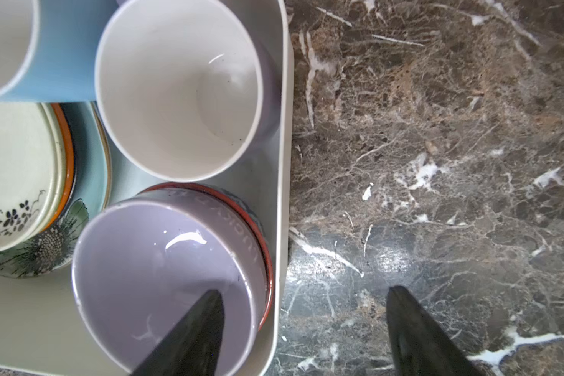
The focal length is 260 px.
Along the approach axis only, how far from the fingertips to the cream plate seen at (5, 144) (cm)? Return JSON.
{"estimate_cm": 12.6}

The light-blue mug, relative to the gripper: left side or right side? Return JSON.
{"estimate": "left"}

how much up/down does the arm need to go, in the tool frame, to face the light-blue mug straight on
I need it in cm. Return JSON. Count down as positive.
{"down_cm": -8.6}

alignment move for the cream plate seen at (5, 144) (cm)? Return JSON. Use signs: + is right and down.
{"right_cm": -23.5, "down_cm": -0.3}

